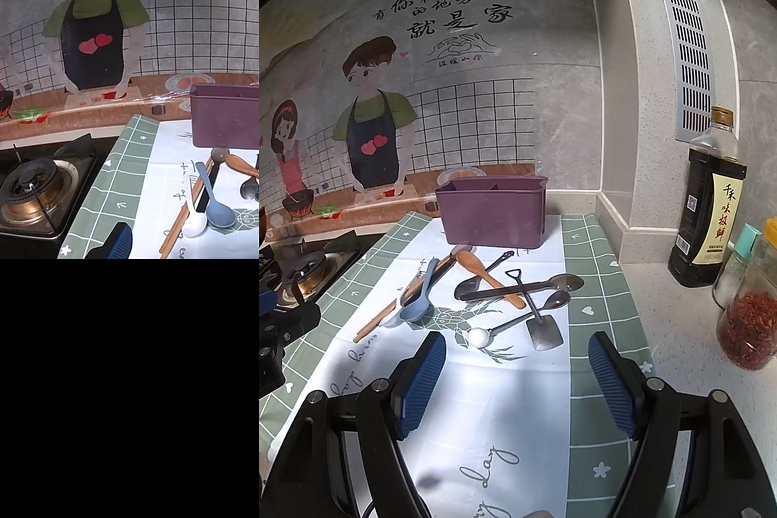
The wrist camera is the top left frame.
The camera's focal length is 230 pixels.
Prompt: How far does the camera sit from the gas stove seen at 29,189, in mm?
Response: 342

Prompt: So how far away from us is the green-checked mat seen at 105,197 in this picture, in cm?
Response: 32.1

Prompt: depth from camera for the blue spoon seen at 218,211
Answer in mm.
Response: 259

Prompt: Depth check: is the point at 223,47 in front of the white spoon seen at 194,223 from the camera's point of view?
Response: No.

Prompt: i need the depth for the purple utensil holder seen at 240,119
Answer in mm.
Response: 364

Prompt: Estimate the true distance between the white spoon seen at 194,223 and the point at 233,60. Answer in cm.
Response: 39.1

